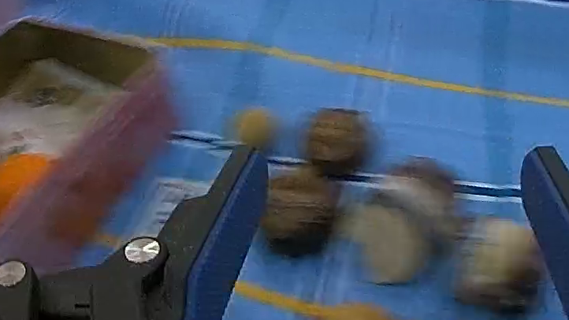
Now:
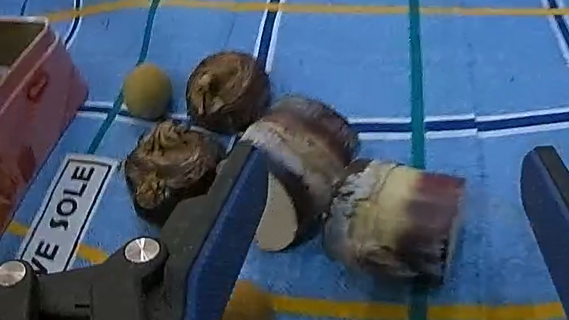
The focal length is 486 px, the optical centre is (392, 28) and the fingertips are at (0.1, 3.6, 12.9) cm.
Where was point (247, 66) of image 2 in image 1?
[361, 125]
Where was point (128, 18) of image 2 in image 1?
[221, 57]
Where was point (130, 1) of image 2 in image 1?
[226, 42]
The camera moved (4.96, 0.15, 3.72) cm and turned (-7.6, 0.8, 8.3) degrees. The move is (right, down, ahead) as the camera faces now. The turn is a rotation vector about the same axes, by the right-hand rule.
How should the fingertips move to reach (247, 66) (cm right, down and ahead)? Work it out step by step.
In image 1: (361, 125)
Lens distortion: small
With the camera's turn undone = (361, 125) rotated by (7.6, -0.8, -8.3) degrees = (364, 63)
Disparity in x = 364 - 247 = 117 px
Pixels from centre = 364 - 392 = -28 px
Depth = (focal length × move right - pixels from centre × move ahead) / disparity = (486 × 4.96 - (-28) × 3.72) / 117 = (2410.56 - (-104.16)) / 117 = 2514.72 / 117 = 21.5 cm
Right of the camera ≈ -6.7 cm
Down from the camera ≈ 1.7 cm
From the fingertips = (right, down, depth) - fingertips = (-6.7, 1.7, 21.5) - (0.1, 3.6, 12.9) = (-6.8, -1.9, 8.6) cm
Would the fingertips close on that exact spot? no
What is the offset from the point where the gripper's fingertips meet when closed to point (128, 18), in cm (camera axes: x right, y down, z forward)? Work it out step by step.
In image 1: (221, 57)
Lens distortion: too large to triangulate
Estimated depth ≈ 26.9 cm
Right of the camera ≈ -16.4 cm
Down from the camera ≈ -0.6 cm
From the fingertips = (right, down, depth) - fingertips = (-16.4, -0.6, 26.9) - (0.1, 3.6, 12.9) = (-16.5, -4.2, 14.0) cm
Would the fingertips close on that exact spot? no
